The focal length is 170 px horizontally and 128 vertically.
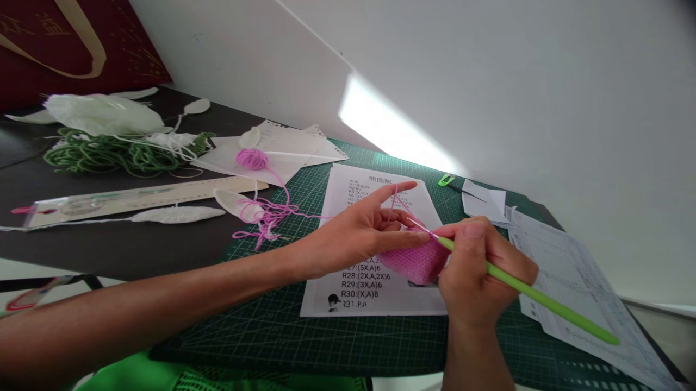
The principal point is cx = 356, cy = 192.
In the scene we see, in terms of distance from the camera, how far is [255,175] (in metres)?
0.260

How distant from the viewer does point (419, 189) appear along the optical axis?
361 mm

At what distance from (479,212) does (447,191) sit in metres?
0.083

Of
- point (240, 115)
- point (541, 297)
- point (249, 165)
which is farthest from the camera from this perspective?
point (240, 115)

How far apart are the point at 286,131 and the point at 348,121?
0.141m

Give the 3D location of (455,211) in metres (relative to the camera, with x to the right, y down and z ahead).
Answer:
(0.198, 0.051, 0.345)

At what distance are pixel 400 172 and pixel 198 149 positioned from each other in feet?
1.182

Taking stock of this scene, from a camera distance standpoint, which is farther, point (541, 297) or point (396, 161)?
point (396, 161)

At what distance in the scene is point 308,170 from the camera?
0.308m

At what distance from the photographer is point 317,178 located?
30.0 centimetres

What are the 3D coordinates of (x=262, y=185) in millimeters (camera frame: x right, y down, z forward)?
(-138, -13, 252)

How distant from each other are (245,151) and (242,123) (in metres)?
0.164

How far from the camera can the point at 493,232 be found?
129mm

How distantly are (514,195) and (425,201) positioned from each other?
32.0 cm

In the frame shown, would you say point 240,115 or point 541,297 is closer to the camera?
point 541,297

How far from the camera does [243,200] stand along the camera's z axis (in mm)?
223

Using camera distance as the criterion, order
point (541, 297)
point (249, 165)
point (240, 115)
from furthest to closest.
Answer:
point (240, 115)
point (249, 165)
point (541, 297)

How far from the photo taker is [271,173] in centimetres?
27.3

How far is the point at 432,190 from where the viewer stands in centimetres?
37.4

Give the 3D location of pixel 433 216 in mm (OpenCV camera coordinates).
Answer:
(138, 58, 310)

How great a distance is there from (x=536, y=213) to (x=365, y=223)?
1.752ft

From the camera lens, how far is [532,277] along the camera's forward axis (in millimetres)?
116
